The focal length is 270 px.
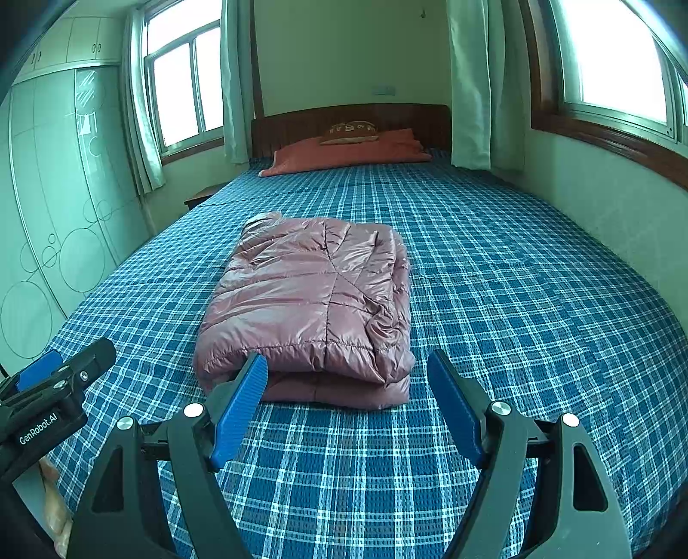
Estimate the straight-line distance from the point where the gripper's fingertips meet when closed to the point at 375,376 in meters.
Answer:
0.10

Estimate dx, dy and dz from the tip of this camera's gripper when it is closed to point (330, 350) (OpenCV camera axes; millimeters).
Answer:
(-15, 15, 91)

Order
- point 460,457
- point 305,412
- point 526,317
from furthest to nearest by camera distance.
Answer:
1. point 526,317
2. point 305,412
3. point 460,457

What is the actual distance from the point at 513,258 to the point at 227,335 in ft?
1.62

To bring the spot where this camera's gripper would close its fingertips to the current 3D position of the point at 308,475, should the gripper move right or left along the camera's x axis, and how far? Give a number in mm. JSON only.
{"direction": "left", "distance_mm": 35}

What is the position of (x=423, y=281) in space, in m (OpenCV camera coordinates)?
(0.121, -0.013, 0.413)

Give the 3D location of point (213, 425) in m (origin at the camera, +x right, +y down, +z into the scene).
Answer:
(-0.043, 0.043, 0.068)

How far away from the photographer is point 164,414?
0.24 meters

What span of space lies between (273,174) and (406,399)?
4.696 feet

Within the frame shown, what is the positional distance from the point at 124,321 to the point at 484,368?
1.974 feet

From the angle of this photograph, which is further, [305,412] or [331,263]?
[331,263]

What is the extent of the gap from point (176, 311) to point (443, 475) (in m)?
0.46

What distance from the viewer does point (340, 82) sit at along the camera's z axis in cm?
144.9

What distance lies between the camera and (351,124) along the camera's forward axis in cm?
133.3

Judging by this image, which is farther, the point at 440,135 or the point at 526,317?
the point at 440,135

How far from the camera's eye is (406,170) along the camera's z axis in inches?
44.30

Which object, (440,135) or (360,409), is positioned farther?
(440,135)

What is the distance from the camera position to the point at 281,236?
0.39 meters

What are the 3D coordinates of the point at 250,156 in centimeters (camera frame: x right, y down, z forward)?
(-69.8, -95.7, 164.3)

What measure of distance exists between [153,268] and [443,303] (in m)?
0.67

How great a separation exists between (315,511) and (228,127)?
2.00m

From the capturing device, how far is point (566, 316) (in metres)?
0.30

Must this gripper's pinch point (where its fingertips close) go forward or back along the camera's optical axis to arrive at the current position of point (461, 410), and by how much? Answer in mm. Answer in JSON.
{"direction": "back", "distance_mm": 52}

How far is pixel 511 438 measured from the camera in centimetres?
5.7

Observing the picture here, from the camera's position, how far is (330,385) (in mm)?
240

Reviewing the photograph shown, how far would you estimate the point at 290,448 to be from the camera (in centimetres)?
21.1

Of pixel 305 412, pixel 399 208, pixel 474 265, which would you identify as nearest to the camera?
pixel 305 412
